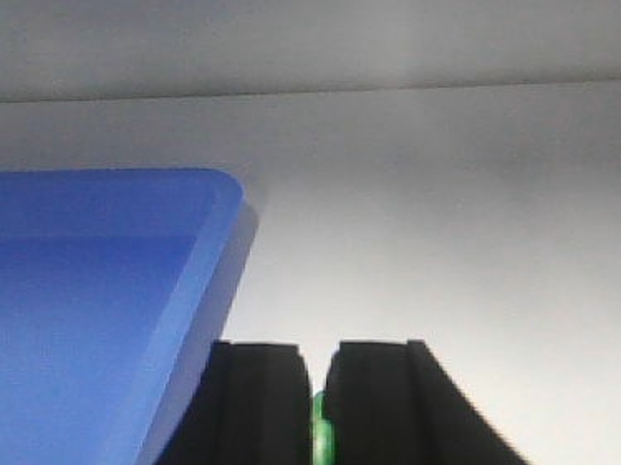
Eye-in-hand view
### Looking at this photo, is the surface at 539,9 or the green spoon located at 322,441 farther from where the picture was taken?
surface at 539,9

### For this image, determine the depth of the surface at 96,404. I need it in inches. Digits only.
13

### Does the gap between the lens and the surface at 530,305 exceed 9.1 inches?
yes

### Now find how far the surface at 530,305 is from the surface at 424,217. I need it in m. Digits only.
0.09

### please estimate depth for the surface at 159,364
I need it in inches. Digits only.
12

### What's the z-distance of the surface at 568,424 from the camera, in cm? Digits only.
30

